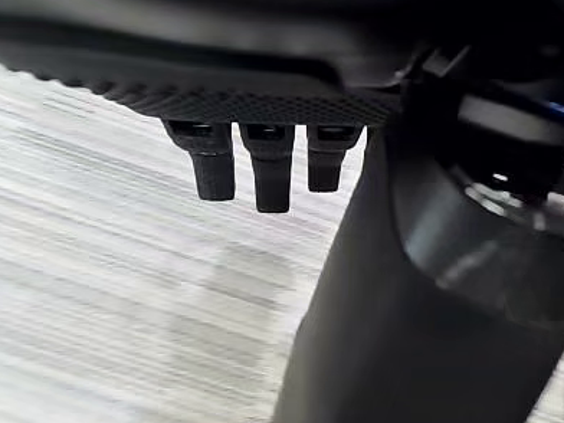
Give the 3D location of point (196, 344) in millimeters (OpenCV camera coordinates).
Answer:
(-110, 174, 612)

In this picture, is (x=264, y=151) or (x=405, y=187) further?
(x=264, y=151)

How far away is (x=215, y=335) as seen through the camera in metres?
0.616

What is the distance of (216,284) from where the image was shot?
2.083 feet

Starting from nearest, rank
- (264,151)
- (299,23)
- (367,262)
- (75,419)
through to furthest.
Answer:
1. (299,23)
2. (367,262)
3. (264,151)
4. (75,419)

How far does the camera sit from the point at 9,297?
24.30 inches

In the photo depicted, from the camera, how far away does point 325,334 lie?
0.307ft

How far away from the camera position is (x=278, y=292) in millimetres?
637

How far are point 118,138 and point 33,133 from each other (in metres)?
0.115

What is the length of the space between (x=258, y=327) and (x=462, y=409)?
0.562 meters

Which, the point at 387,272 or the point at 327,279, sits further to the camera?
the point at 327,279

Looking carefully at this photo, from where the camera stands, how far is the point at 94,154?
2.220 ft

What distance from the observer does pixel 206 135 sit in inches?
4.83

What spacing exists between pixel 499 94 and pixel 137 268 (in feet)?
2.041

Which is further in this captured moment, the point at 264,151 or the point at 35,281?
the point at 35,281

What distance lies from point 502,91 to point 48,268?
2.184 feet

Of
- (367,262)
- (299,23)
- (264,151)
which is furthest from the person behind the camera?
(264,151)

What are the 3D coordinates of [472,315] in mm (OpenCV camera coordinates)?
(31, 17, 69)

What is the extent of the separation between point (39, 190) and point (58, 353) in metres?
0.221

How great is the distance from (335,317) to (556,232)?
0.149 feet

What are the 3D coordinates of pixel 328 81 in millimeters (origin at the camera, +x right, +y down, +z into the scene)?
(7, -21, 67)

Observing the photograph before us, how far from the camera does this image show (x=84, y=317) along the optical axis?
615mm

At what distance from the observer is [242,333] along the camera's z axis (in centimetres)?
61.9
